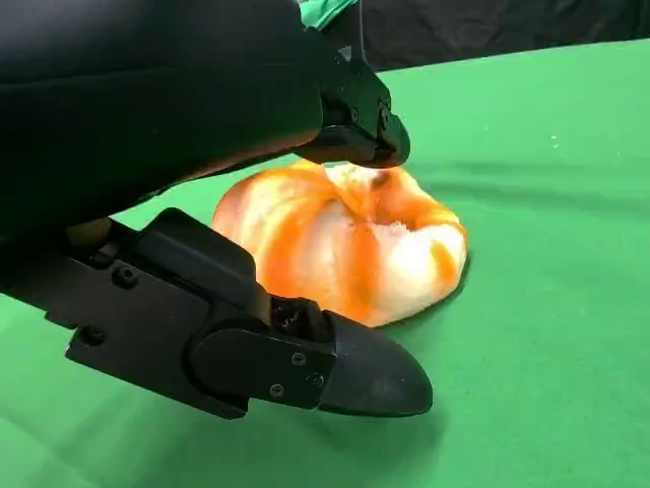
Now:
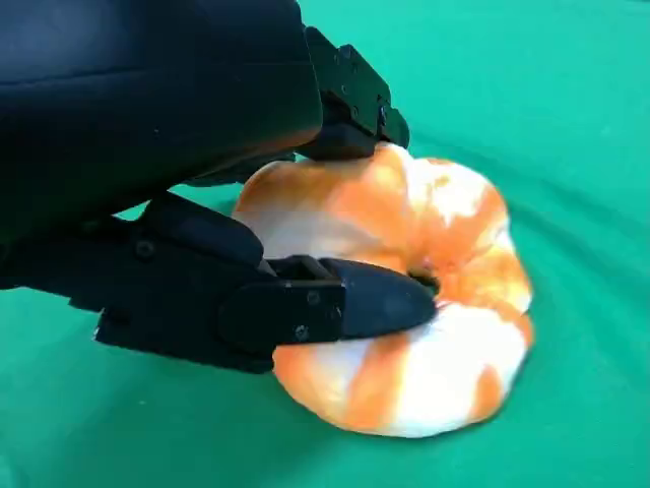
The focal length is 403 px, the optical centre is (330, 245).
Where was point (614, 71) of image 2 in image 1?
[497, 101]
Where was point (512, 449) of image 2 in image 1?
[513, 310]
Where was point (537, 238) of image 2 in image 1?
[481, 197]
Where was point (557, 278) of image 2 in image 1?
[504, 213]
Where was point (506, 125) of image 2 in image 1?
[432, 147]
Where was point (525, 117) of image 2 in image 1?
[444, 139]
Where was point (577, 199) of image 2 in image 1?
[500, 171]
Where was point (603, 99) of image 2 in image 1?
[496, 116]
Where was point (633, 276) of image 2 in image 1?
[555, 198]
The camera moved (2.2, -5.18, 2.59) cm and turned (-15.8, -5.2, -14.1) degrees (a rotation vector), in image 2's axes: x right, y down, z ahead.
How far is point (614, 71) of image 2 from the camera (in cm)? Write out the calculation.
Match in image 1: (497, 101)
Lens distortion: small
Corrected for the turn = (497, 101) rotated by (15.8, 5.2, 14.1) degrees = (621, 10)
Parallax in y = 10 - 71 = -61 px
Pixels from centre = 10 - 245 = -235 px
Depth = (focal length * move down - pixels from centre * move ahead) / parallax = (403 * (-5.18) - (-235) * 2.59) / (-61) = (-2087.54 - (-608.65)) / (-61) = -1478.89 / (-61) = 24.2 cm
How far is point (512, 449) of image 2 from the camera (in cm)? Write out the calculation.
Match in image 1: (513, 310)
Lens distortion: small
Corrected for the turn = (513, 310) rotated by (15.8, 5.2, 14.1) degrees = (546, 248)
Parallax in y = 248 - 449 = -201 px
Pixels from centre = 248 - 245 = 3 px
Depth = (focal length * move down - pixels from centre * move ahead) / parallax = (403 * (-5.18) - 3 * 2.59) / (-201) = (-2087.54 - 7.77) / (-201) = -2095.31 / (-201) = 10.4 cm
